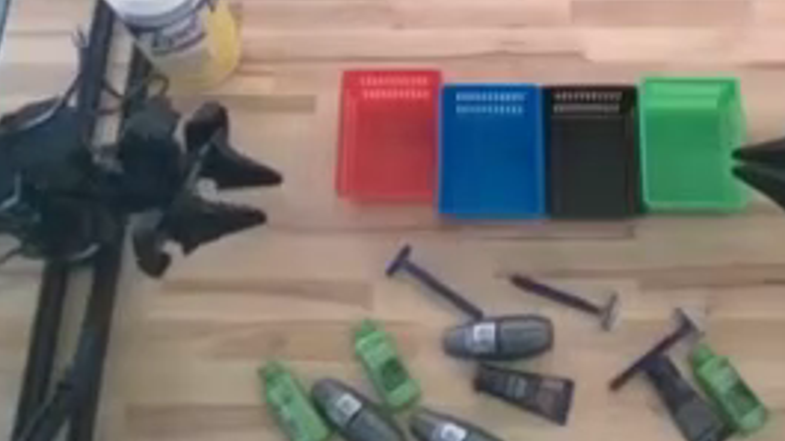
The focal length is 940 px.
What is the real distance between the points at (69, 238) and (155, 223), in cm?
18.3
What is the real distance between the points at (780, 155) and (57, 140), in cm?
64.0
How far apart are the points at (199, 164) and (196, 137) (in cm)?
3.1
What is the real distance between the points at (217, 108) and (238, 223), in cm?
13.1
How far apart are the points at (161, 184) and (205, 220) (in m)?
0.051
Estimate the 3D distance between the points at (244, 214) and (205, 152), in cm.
8.9
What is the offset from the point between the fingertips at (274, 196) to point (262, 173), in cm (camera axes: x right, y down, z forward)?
-1.5, -2.0, 1.7
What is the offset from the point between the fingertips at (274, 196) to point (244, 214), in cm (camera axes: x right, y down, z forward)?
-2.0, 1.2, -2.9
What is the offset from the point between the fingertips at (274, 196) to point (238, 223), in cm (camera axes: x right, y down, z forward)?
-2.7, 2.1, -2.4
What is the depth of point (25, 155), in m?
0.777
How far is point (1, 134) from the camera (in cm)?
78.8
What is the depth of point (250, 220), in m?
0.847
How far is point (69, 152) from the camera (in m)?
0.795
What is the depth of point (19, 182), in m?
0.825
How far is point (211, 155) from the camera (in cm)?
89.0
